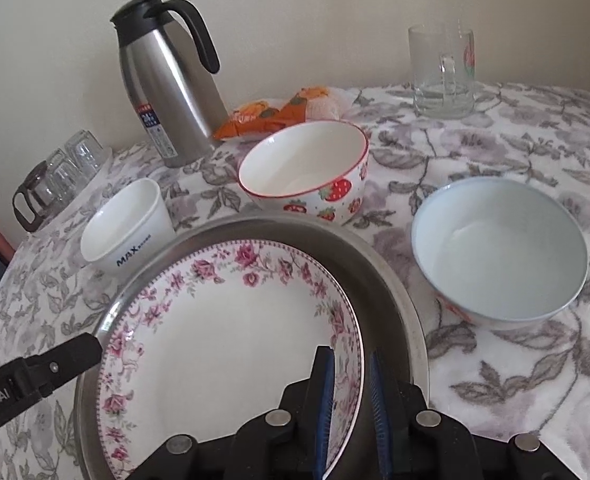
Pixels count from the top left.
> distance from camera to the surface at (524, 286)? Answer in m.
about 0.169 meters
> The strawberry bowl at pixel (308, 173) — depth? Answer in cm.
about 33.5 centimeters
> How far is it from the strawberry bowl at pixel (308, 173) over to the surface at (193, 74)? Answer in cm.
about 24.5 centimeters
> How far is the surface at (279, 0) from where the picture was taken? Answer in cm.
about 42.6 centimeters
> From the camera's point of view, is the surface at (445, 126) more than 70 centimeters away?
nope
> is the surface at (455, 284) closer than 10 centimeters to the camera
nope
